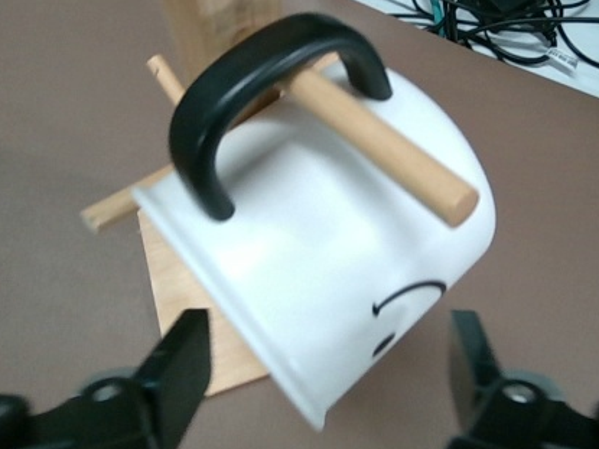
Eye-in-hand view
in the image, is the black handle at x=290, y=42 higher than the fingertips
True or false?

true

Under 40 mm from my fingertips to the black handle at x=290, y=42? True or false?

false

